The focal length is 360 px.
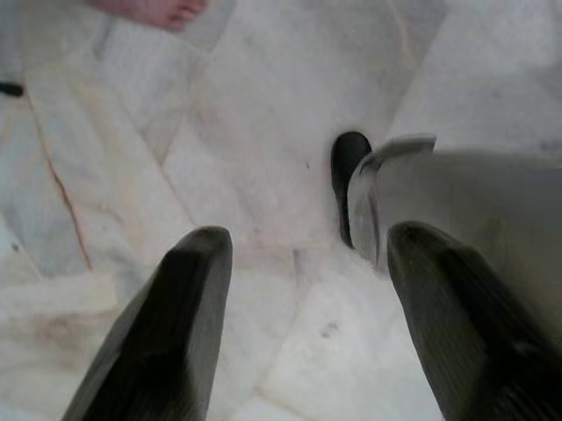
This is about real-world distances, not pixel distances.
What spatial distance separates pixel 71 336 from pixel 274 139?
559 mm

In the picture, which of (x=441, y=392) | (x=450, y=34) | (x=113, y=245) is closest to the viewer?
(x=441, y=392)

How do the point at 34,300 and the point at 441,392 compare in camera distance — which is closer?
the point at 441,392

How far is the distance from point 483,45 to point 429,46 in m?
0.085

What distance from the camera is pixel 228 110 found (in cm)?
62.1

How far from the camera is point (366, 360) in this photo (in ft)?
2.153

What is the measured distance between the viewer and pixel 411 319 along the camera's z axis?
3.62 inches

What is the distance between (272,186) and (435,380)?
558 millimetres

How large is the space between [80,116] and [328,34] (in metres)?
0.471

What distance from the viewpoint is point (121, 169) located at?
0.654 metres

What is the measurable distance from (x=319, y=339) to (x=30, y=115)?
0.685m

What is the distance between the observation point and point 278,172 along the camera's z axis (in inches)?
24.54

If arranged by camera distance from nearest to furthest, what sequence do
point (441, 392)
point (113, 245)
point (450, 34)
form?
point (441, 392) < point (450, 34) < point (113, 245)

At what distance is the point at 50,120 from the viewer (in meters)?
0.661

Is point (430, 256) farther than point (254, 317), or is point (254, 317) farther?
point (254, 317)

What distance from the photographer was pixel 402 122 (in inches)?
23.41

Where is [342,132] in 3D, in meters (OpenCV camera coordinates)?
(0.099, -0.131, 0.605)

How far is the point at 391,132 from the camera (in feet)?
1.961

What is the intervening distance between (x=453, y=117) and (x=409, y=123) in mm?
71

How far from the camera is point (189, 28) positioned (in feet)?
2.020

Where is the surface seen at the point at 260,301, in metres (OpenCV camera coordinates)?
(-0.045, 0.171, 0.657)

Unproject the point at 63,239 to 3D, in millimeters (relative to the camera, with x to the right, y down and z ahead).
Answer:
(-425, 58, 681)

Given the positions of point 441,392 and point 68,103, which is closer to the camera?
point 441,392
